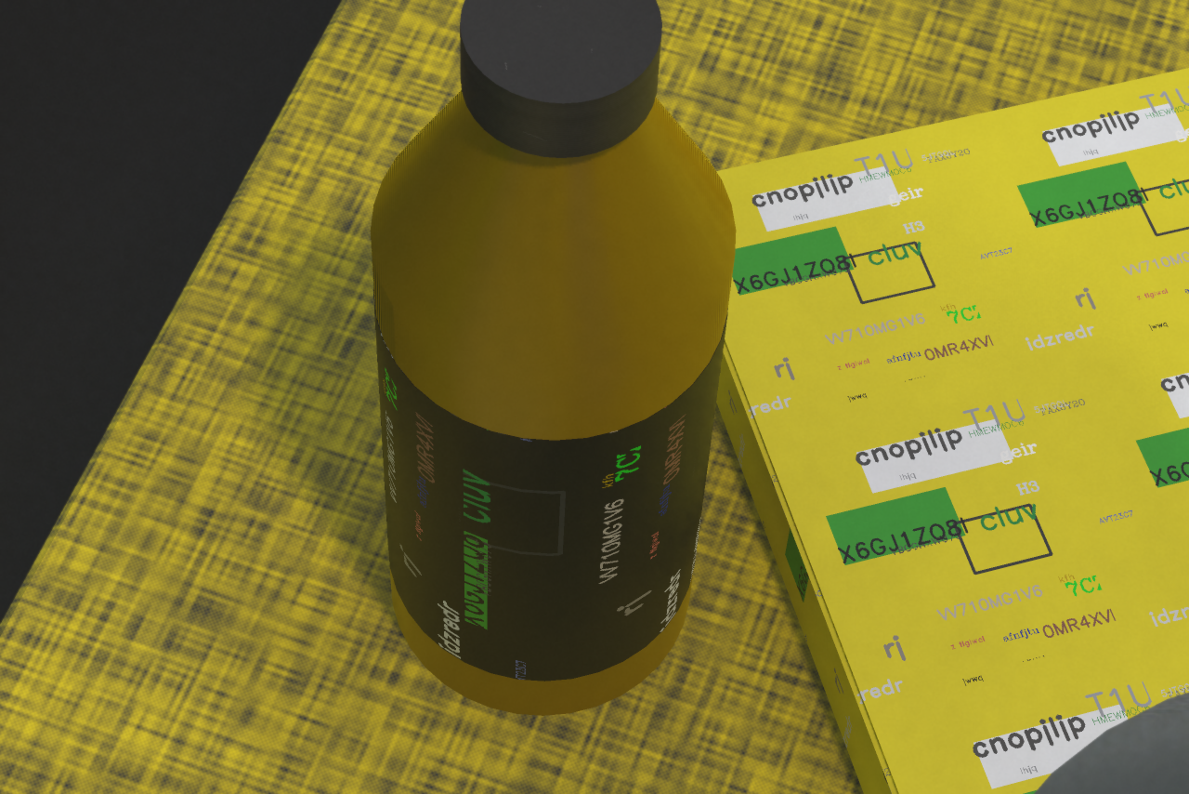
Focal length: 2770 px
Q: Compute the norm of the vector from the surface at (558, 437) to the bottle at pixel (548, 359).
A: 2.0 centimetres
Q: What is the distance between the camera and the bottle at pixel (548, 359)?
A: 43.6 centimetres
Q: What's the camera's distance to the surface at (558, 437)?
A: 45.2 centimetres
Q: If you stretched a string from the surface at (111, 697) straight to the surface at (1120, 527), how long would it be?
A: 19.9 centimetres
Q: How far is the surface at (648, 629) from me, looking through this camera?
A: 52.5 centimetres
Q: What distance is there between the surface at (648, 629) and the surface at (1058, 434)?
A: 9.4 centimetres
